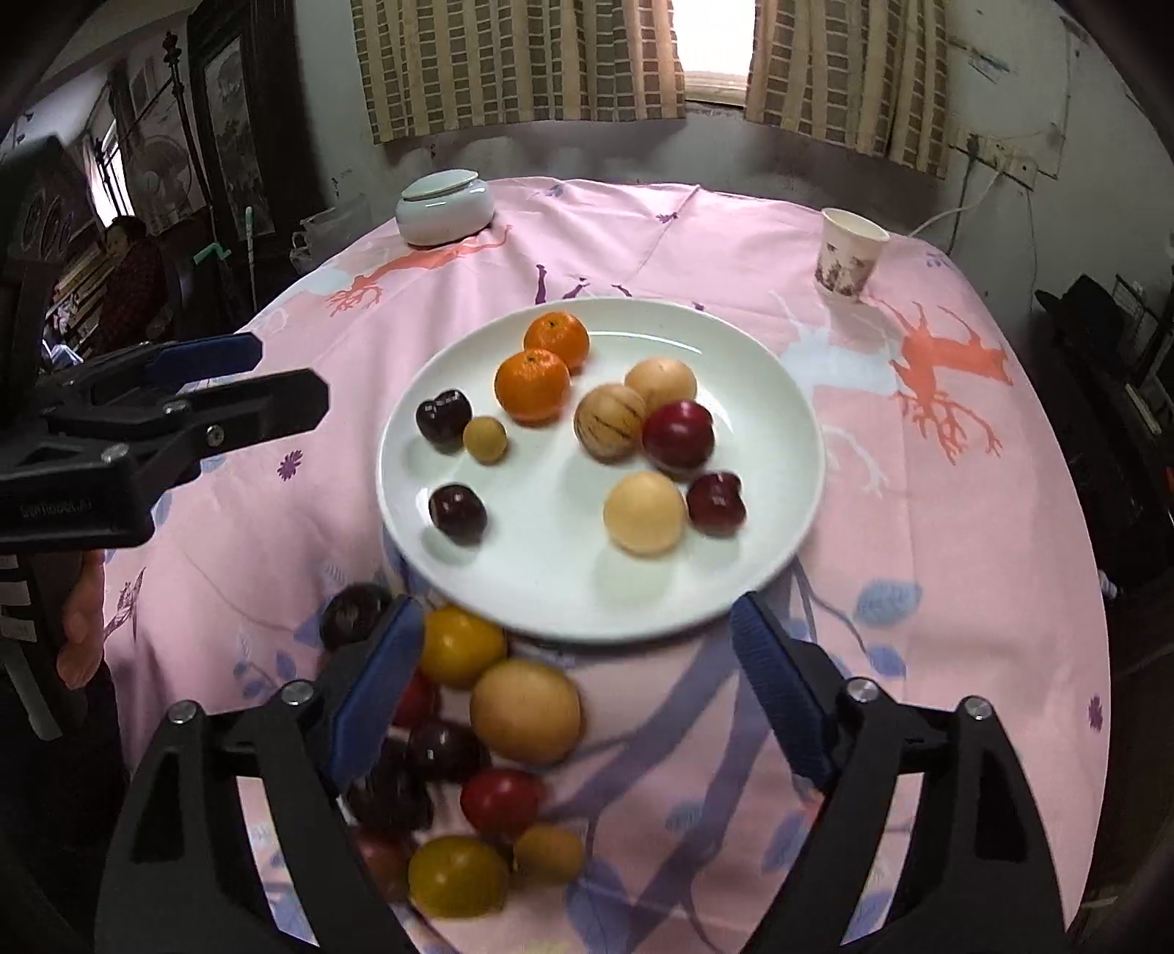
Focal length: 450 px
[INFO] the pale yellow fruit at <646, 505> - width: 38 mm
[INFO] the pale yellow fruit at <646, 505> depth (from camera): 204 mm
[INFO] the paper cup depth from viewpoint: 318 mm
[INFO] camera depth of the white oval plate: 220 mm
